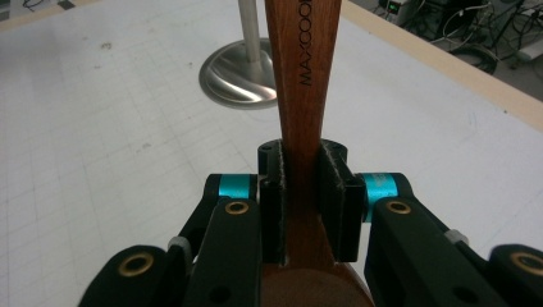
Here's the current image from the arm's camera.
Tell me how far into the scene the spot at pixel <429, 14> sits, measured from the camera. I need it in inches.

Somewhere near 56.1 in.

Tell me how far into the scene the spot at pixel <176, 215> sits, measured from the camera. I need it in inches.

Somewhere near 9.6 in.

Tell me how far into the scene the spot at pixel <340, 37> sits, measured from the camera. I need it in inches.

Somewhere near 15.8 in.

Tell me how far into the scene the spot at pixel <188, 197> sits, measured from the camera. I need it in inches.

Somewhere near 10.1 in.

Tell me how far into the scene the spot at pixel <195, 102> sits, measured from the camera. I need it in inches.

Somewhere near 13.1 in.

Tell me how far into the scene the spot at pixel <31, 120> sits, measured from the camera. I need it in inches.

Somewhere near 13.2 in.

